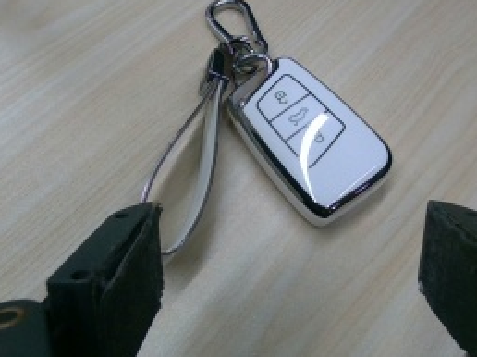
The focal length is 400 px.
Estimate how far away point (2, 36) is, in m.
0.190
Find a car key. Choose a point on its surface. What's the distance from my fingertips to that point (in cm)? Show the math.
Where the fingertips would meet: at (295, 224), depth ≈ 11.4 cm
Car key: at (322, 154), depth ≈ 14.4 cm
Ahead = object depth - fingertip depth = 14.4 - 11.4 = 3.0 cm
Right of the fingertips ≈ 1.3 cm
Down from the fingertips ≈ -2.3 cm
Straight-line distance = sqrt(ahead^2 + right^2 + down^2) = sqrt(3.0^2 + 1.3^2 + (-2.3)^2) = 4.0 cm
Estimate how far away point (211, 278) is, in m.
0.140
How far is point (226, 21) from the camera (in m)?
0.196
